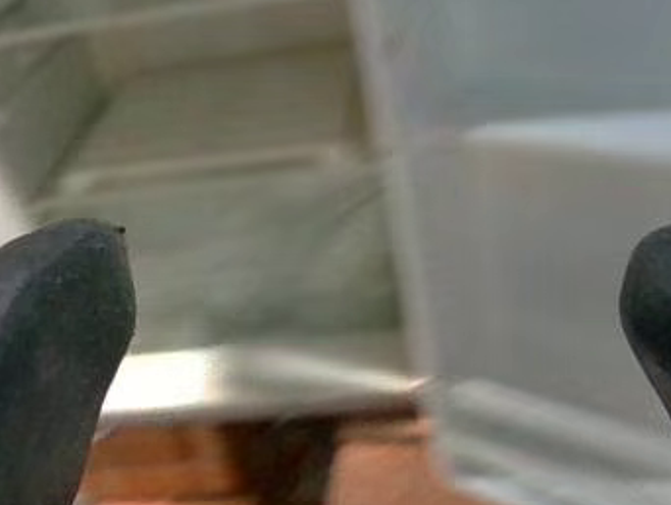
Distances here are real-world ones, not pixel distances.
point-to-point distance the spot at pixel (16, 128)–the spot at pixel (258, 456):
50 cm
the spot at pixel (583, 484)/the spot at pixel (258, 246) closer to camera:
the spot at pixel (583, 484)
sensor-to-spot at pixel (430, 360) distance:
62 cm
